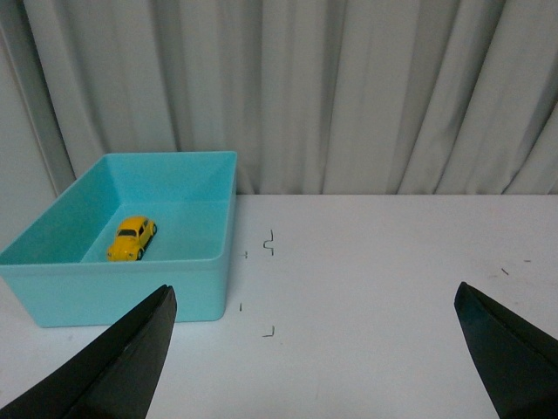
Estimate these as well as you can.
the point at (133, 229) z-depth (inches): 20.1
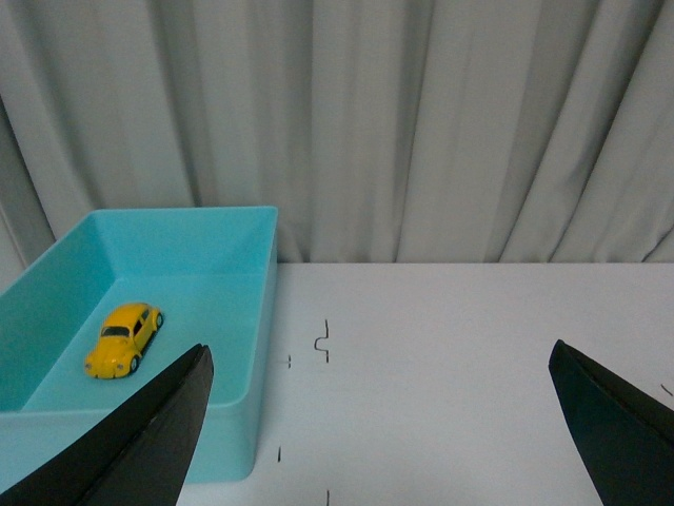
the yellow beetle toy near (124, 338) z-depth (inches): 16.3
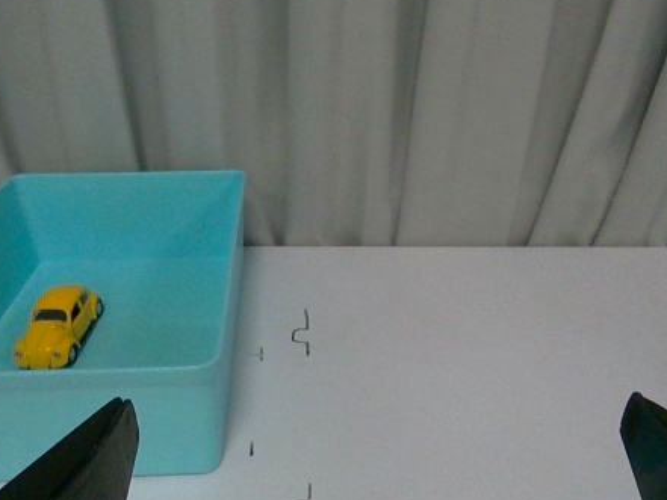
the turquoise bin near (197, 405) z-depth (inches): 14.1
